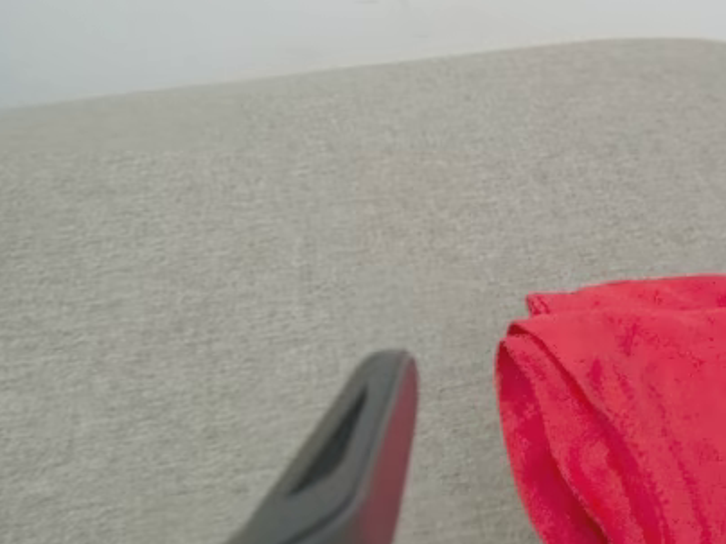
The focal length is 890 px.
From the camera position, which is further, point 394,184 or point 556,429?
point 394,184

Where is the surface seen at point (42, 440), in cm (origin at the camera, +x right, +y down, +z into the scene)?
(-8.6, 4.7, 26.5)

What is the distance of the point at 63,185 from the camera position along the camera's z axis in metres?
0.378

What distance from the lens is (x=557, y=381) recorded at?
0.638 ft

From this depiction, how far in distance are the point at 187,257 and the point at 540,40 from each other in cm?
37.2

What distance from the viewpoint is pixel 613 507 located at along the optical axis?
17.6cm

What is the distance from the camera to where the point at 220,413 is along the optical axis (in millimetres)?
263

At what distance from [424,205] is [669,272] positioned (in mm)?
95

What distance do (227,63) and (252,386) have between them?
1.266 feet

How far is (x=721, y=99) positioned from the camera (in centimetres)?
38.5

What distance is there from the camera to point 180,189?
0.363m

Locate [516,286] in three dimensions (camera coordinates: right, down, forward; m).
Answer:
(0.051, 0.004, 0.290)

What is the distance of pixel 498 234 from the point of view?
313 millimetres

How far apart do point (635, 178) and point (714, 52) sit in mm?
148

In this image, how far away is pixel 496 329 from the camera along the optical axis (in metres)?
0.276

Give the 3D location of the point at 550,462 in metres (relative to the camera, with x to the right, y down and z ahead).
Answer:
(0.042, 0.043, 0.193)

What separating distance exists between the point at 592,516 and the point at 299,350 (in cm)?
12.6

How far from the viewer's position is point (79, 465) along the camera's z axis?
0.841 ft

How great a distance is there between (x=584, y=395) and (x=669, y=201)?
0.516ft
